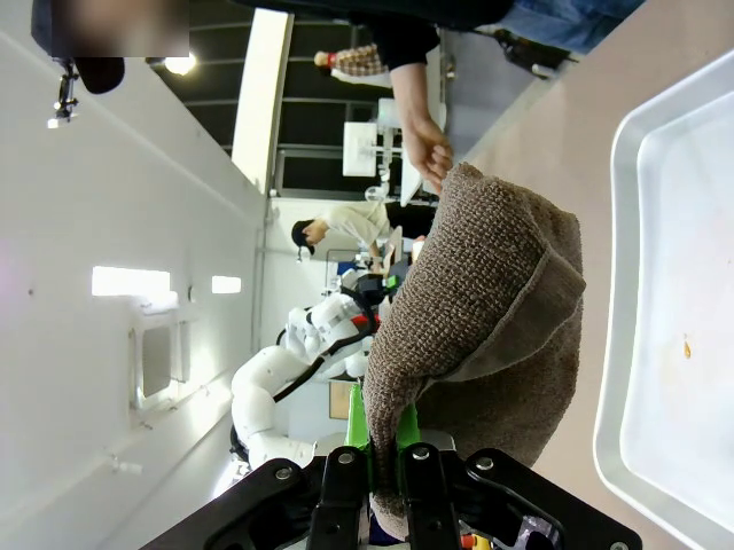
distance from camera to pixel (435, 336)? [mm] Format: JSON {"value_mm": 120}
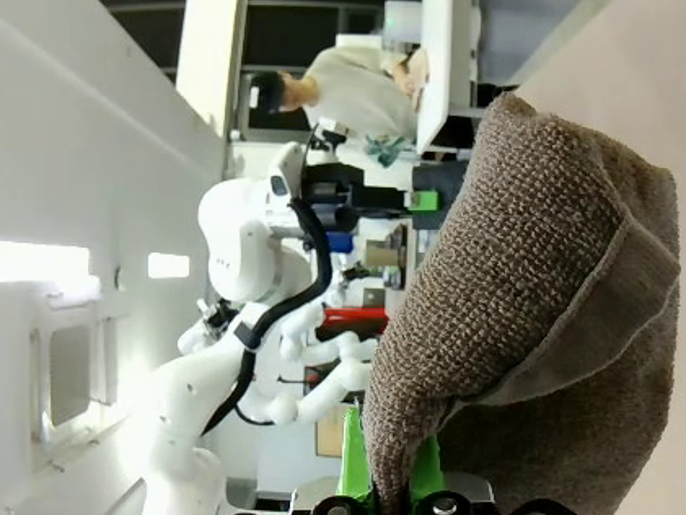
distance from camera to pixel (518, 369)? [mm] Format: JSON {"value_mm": 112}
